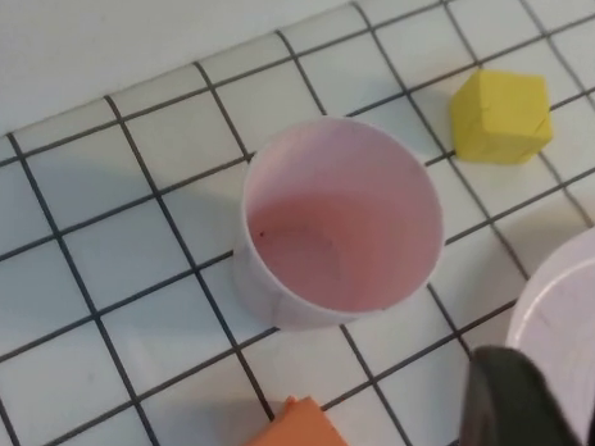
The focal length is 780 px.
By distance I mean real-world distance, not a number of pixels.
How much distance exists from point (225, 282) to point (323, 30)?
0.15 meters

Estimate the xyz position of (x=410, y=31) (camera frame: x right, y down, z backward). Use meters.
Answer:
(0.061, -0.104, -0.422)

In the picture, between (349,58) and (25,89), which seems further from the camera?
(349,58)

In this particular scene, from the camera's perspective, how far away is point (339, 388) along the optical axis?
0.34 meters

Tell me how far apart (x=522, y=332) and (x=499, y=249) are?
41mm

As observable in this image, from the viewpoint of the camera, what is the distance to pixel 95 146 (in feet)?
1.17

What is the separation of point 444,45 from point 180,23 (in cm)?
15.4

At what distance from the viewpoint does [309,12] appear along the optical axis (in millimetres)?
404

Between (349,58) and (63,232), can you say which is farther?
(349,58)

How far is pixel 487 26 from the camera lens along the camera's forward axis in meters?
0.44

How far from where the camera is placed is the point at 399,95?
0.40 m

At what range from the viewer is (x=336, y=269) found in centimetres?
35.9

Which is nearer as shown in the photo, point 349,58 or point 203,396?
point 203,396

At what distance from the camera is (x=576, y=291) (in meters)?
0.38

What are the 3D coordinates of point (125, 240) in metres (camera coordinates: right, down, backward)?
(-0.077, 0.008, -0.344)

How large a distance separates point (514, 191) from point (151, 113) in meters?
0.18

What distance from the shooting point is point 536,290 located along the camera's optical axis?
1.202 feet

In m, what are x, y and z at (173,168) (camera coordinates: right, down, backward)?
(-0.058, -0.025, -0.360)

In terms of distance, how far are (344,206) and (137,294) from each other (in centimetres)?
9.9

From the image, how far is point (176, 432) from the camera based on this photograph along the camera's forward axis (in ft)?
1.05

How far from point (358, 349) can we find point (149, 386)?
0.09 meters
